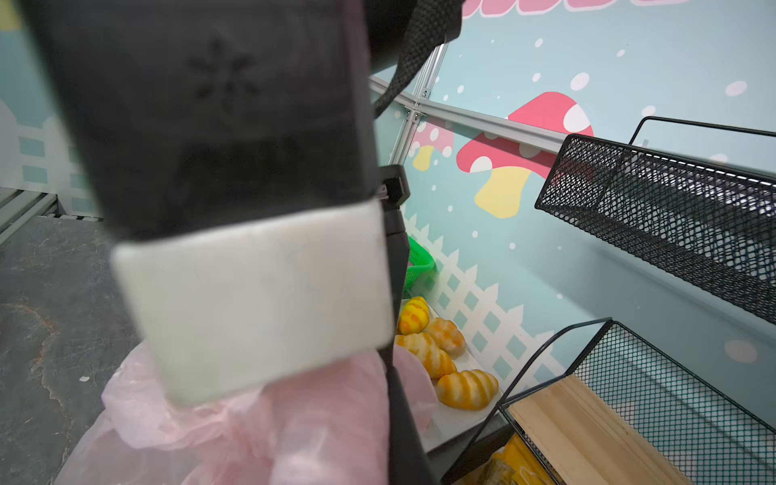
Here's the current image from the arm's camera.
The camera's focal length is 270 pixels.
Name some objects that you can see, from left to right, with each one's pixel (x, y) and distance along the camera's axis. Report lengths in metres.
yellow bread roll: [437, 363]; 0.467 m
yellow bread roll: [446, 335]; 0.527 m
white tray: [447, 422]; 0.410 m
yellow bread roll: [473, 390]; 0.445 m
wooden board: [585, 440]; 0.257 m

